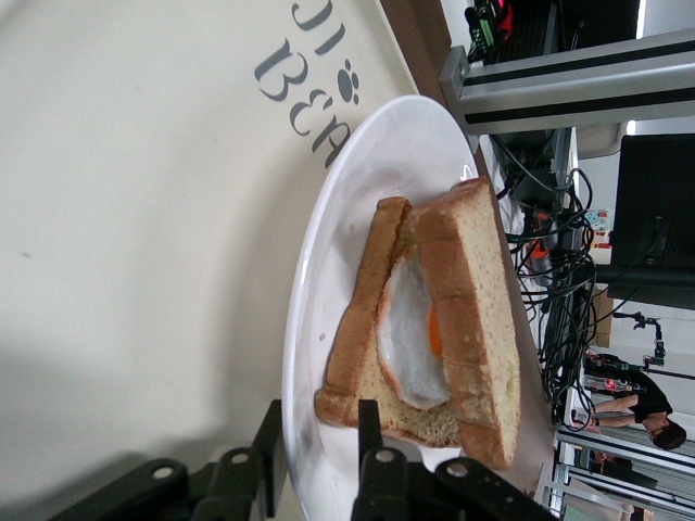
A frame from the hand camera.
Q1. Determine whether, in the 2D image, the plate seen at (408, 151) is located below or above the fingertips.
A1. The plate seen at (408, 151) appears above the fingertips in the 2D image.

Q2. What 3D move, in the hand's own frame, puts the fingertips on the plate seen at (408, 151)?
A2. The TCP reaches the plate seen at (408, 151) after a tool-frame translation of 37 mm to the right, 112 mm up and 43 mm forward.

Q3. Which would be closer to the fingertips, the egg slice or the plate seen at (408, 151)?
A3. The fingertips lie closer to one of the egg slice and the plate: the egg slice.

